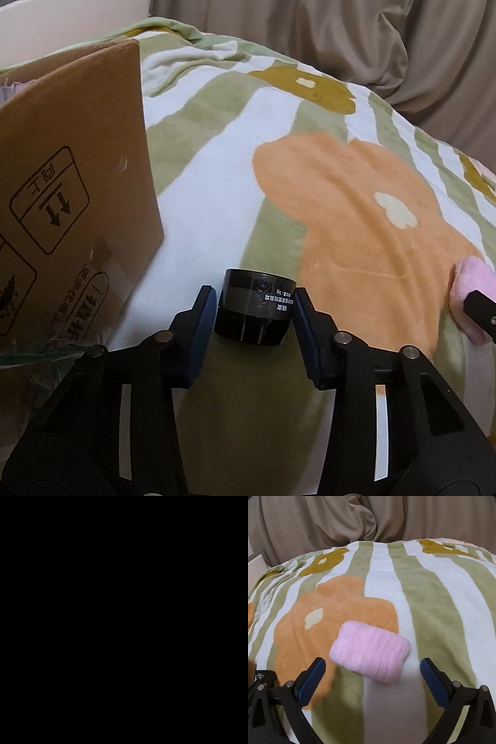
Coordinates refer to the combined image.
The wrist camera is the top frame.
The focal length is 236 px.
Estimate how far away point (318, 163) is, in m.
0.211
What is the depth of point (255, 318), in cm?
9.5
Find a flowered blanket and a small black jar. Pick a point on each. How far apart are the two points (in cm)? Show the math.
Flowered blanket: pixel (349, 214), depth ≈ 16.6 cm
Small black jar: pixel (255, 308), depth ≈ 9.7 cm
Gap in the image plane ≈ 8.4 cm
Depth gap = 16.6 - 9.7 = 6.9 cm
Straight-line distance = sqrt(gap in the image plane^2 + depth gap^2) = sqrt(8.4^2 + 6.9^2) = 10.9 cm
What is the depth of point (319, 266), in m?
0.138
